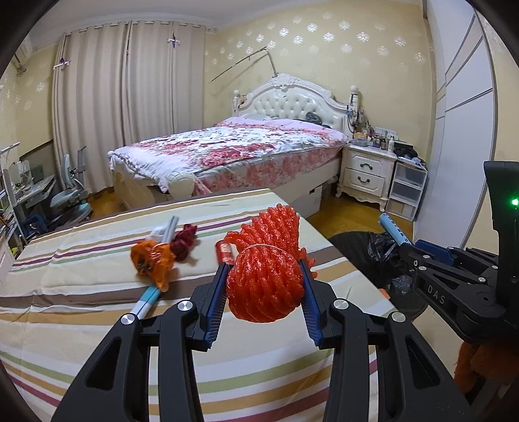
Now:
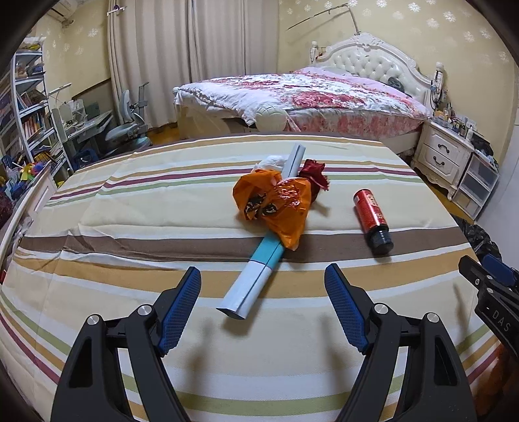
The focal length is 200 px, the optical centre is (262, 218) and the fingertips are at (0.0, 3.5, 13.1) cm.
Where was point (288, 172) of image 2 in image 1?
[165, 238]
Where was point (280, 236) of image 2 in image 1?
[156, 283]
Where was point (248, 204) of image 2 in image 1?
[138, 265]
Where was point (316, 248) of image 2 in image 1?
[183, 289]
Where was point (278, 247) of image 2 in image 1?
[156, 291]
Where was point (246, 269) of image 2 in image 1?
[135, 305]
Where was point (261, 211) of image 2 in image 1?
[145, 268]
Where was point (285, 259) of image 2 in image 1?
[162, 298]
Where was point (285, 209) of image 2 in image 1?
[155, 266]
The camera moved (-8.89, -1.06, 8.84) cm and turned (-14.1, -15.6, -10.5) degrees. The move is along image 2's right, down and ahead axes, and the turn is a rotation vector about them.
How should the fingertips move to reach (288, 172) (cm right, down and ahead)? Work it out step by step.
Same point in image 1: (165, 238)
Lens distortion: too large to triangulate
Estimated depth ≈ 20.3 cm
Right of the camera ≈ 2.8 cm
Down from the camera ≈ -4.8 cm
Offset = (right, down, depth) - fingertips = (2.8, -4.8, 20.3) - (0.0, 3.5, 13.1) = (2.8, -8.3, 7.2) cm
Would the fingertips close on that exact spot? no
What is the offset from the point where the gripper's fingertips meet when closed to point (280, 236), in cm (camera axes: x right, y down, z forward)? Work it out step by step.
Same point in image 1: (156, 283)
Lens distortion: too large to triangulate
Estimated depth ≈ 16.4 cm
Right of the camera = (x - centre x) · depth / focal length = (280 - 262) · 16.4 / 200 = 1.5 cm
Down from the camera = (y - centre y) · depth / focal length = (236 - 218) · 16.4 / 200 = 1.5 cm
Offset = (right, down, depth) - fingertips = (1.5, 1.5, 16.4) - (0.0, 3.5, 13.1) = (1.5, -2.0, 3.3) cm
Would the fingertips close on that exact spot? no
